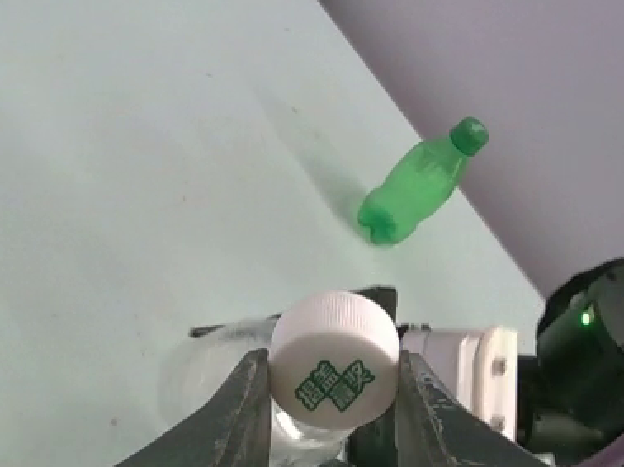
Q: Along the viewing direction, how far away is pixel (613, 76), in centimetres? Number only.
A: 72.5
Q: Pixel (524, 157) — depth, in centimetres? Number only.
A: 81.8
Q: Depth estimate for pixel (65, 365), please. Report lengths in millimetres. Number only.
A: 440
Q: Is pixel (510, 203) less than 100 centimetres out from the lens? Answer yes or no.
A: Yes
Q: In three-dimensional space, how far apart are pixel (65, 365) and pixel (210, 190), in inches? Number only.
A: 8.5
